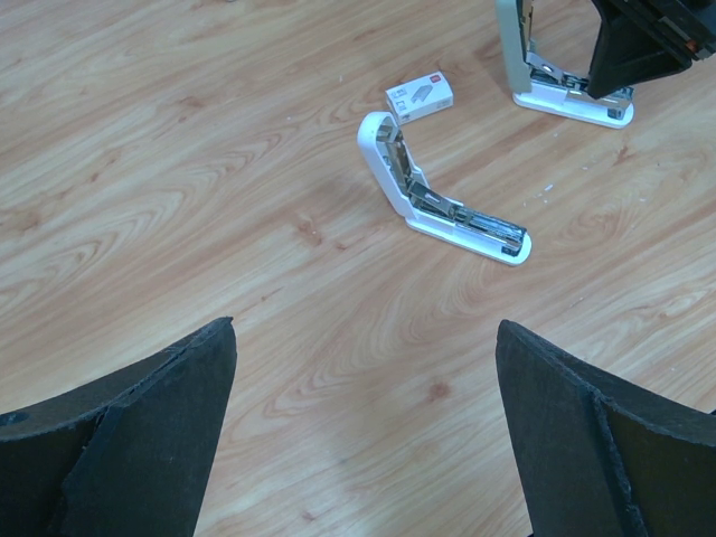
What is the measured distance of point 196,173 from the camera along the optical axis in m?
0.44

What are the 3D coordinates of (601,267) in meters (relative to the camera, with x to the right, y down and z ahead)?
(0.198, 0.000, 0.388)

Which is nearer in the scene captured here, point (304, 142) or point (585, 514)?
point (585, 514)

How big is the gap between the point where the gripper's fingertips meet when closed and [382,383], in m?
0.23

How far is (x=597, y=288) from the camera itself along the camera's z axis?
38.3 centimetres

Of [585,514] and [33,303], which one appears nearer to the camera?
[585,514]

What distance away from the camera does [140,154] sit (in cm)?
45.4

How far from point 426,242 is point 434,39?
8.42 inches

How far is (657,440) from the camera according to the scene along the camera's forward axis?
0.07 m

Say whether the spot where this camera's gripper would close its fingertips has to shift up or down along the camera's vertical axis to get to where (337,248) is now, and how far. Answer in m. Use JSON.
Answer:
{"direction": "up", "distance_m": 0.035}

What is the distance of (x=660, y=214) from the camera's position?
1.309 feet

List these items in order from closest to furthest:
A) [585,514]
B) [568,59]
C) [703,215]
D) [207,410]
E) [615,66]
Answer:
[585,514] → [207,410] → [615,66] → [703,215] → [568,59]

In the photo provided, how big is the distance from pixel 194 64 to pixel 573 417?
19.58 inches

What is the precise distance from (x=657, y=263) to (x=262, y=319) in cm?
32.4

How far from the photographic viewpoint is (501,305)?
1.259 ft

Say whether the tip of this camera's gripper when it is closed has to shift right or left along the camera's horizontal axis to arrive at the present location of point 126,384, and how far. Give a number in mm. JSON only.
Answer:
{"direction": "left", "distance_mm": 46}

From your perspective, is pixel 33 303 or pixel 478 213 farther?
pixel 33 303

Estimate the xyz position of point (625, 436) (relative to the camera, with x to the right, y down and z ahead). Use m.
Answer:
(0.043, 0.027, 0.075)

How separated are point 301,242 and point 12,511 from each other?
36.0cm

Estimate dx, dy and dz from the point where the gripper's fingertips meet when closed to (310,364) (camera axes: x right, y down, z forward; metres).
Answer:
(-0.039, 0.056, 0.231)

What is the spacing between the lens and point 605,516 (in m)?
0.08

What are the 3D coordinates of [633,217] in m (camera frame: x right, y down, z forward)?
(0.232, -0.043, 0.400)

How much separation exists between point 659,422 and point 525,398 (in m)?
0.05

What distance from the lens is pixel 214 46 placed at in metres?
0.49

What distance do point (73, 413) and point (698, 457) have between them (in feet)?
0.29

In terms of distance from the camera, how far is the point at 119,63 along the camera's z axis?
0.49 meters

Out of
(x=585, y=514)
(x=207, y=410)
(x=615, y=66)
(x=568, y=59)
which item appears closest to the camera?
(x=585, y=514)
